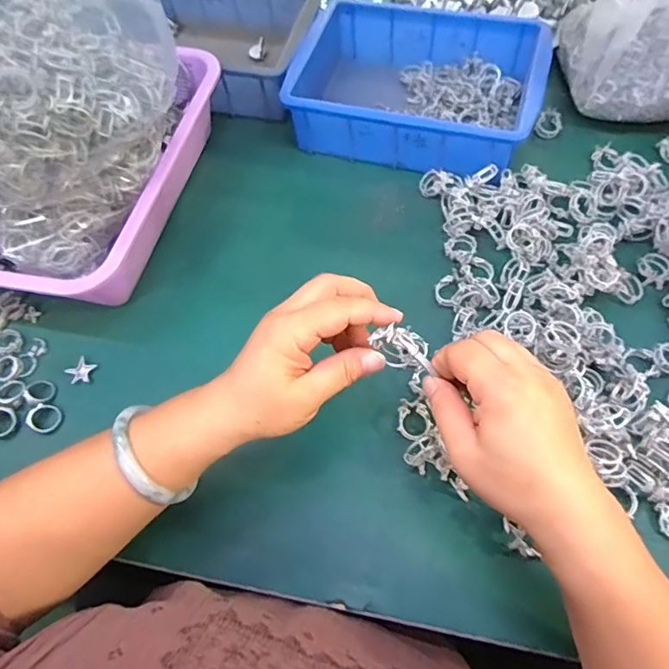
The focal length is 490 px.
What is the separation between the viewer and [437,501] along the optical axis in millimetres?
364

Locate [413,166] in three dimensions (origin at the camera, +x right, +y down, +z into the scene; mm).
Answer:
(82, -173, 503)

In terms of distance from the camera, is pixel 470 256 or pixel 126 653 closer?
pixel 126 653

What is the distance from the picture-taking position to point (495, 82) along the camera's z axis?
52.0cm

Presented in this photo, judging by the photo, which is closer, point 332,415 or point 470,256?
point 332,415

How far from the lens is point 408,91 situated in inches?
21.75

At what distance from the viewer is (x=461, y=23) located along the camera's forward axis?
0.519 meters

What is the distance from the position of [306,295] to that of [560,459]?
0.169 metres

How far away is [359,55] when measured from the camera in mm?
569

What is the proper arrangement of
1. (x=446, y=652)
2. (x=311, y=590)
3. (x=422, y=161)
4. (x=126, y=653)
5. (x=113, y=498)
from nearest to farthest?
(x=126, y=653), (x=113, y=498), (x=311, y=590), (x=446, y=652), (x=422, y=161)

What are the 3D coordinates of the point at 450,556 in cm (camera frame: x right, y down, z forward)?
(8.1, 15.5, 34.7)

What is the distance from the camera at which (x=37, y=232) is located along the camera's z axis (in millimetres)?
409

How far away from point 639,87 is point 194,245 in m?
0.459

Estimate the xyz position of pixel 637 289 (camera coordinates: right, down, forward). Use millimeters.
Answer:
(260, -39, 418)

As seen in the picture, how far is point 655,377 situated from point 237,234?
389 mm

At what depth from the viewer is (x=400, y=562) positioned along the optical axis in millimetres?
349

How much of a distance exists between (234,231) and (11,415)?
249 mm

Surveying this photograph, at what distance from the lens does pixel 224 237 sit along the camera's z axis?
48.7cm

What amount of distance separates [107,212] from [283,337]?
0.243m

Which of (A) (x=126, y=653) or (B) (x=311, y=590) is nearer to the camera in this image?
(A) (x=126, y=653)

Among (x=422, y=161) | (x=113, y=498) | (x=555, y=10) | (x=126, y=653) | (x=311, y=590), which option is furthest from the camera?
(x=555, y=10)

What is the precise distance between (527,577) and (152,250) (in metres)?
0.424

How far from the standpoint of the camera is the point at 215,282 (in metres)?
0.468
